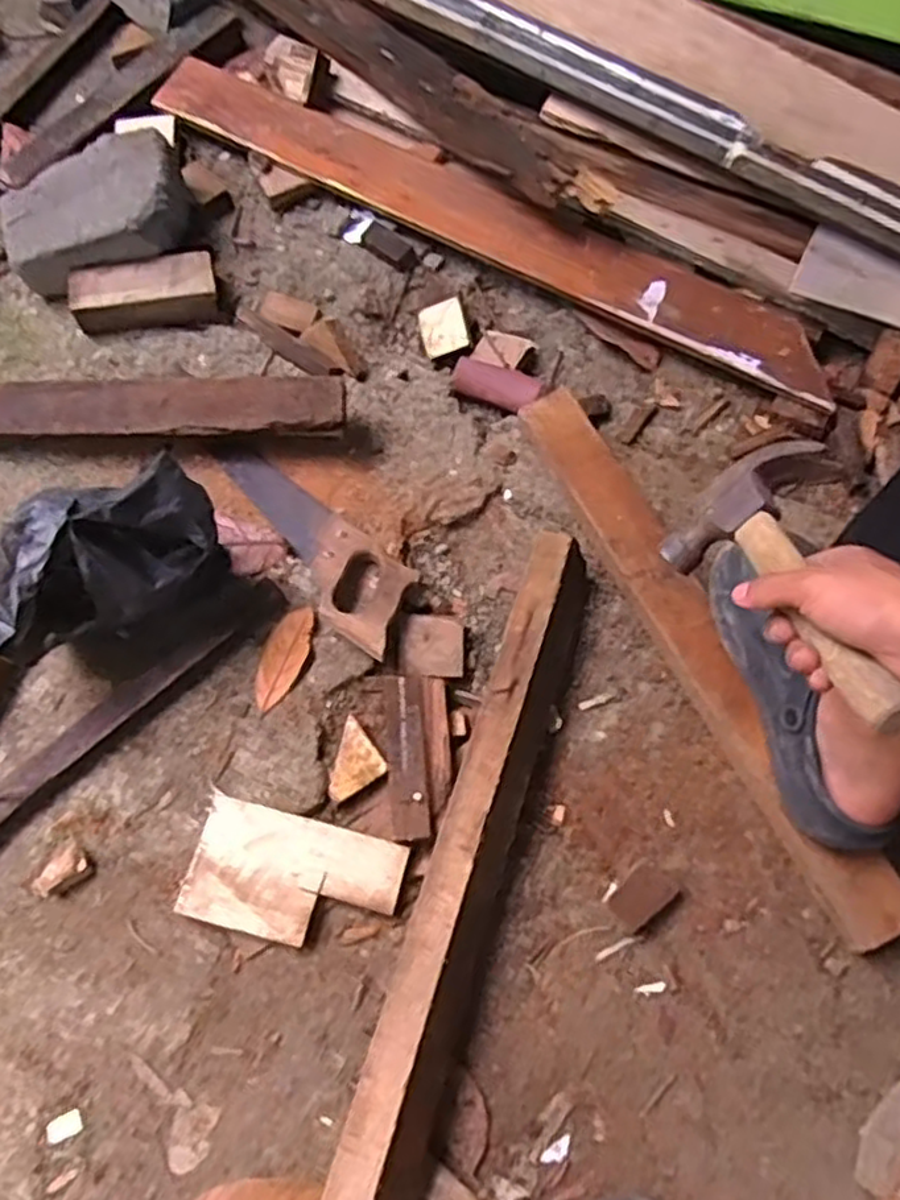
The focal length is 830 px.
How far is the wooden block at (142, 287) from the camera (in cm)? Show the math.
Opposite edges: (68, 309), (216, 284)
Physical size: about 16.9 cm
Size in pixels = sqrt((216 - 68)^2 + (309 - 284)^2) = 150 px
Distance from the camera = focal length * physical size / size in pixels = 830 * 16.9 / 150 = 93.5 cm
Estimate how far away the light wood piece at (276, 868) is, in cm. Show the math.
Opposite edges: (193, 853), (394, 912)
Physical size: about 17.7 cm
Size in pixels = sqrt((394 - 193)^2 + (912 - 853)^2) = 209 px
Distance from the camera = focal length * physical size / size in pixels = 830 * 17.7 / 209 = 70.3 cm
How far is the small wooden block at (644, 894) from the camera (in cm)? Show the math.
Opposite edges: (616, 920), (673, 871)
Physical size: about 6.4 cm
Size in pixels = sqrt((673 - 616)^2 + (920 - 871)^2) = 75 px
Distance from the camera = focal length * physical size / size in pixels = 830 * 6.4 / 75 = 70.8 cm
